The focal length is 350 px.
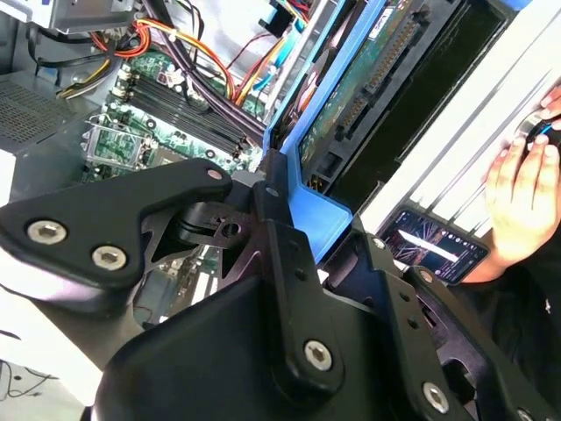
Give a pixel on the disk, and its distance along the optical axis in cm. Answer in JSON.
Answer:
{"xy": [368, 79], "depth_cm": 11.9}

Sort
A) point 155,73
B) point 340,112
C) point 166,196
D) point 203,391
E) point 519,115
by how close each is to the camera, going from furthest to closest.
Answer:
point 519,115 > point 155,73 > point 340,112 > point 166,196 > point 203,391

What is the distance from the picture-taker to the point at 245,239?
112mm

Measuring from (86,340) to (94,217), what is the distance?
0.025m

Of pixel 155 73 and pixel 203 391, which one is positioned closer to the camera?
pixel 203 391

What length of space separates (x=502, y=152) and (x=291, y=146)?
384 mm

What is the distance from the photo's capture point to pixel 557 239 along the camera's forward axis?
0.496 m

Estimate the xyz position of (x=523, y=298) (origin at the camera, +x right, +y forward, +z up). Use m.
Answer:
(0.384, 0.539, -0.142)

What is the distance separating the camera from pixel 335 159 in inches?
5.18

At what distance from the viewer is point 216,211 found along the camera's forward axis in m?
0.107

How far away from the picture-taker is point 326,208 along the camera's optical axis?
0.126 m

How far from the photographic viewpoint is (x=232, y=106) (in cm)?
32.4

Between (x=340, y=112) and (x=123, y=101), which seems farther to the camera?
(x=123, y=101)

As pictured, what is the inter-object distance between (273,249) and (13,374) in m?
2.413

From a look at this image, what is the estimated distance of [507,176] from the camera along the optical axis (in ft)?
1.355

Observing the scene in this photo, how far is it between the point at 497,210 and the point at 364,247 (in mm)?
410

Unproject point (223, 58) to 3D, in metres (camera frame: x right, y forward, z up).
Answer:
(-0.062, 0.380, 0.165)

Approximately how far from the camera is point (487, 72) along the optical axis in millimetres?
384
